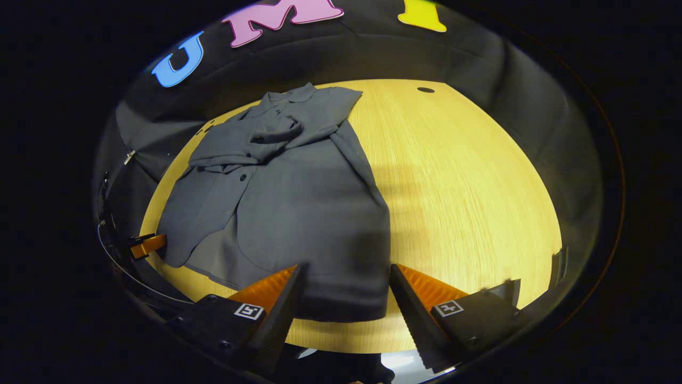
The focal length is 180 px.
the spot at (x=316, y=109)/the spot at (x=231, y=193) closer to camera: spot at (x=231, y=193)
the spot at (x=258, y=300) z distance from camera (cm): 8
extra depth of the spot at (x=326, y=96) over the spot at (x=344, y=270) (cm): 23
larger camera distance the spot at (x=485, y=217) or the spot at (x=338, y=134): spot at (x=338, y=134)
